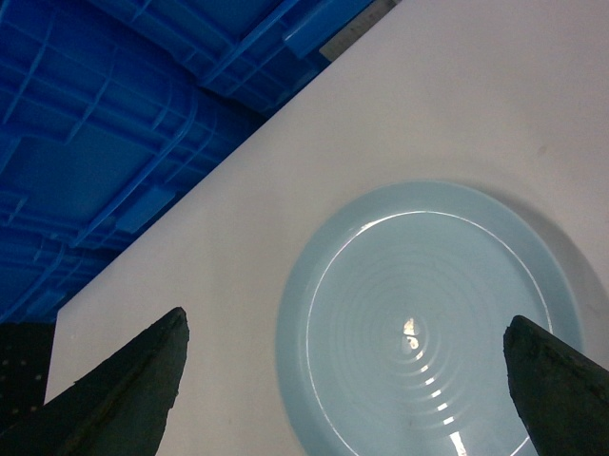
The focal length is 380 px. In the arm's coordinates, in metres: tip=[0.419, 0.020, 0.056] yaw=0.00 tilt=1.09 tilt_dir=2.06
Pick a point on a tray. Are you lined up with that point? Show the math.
Tray: at (428, 324)
Spot straight below the gripper: (506, 355)
Offset right in the image ≈ -0.040 m
Offset up in the image ≈ 0.019 m
Image right, in the arm's axes = (cos(yaw), sin(yaw)) = (cos(0.00), sin(0.00)) = (1.000, 0.000)
Image up, in the arm's axes = (-sin(yaw), cos(yaw)) = (0.000, 1.000)
Move = offset right × image right + offset up × image up = -0.040 × (1.000, 0.000) + 0.019 × (0.000, 1.000) = (-0.040, 0.019) m
Target = tip + move = (0.419, 0.020) + (-0.040, 0.019) = (0.379, 0.039) m
Distance to move = √((-0.040)² + 0.019²) = 0.044 m
Lined up (within 0.02 m)? 0.044 ≥ 0.02, so no
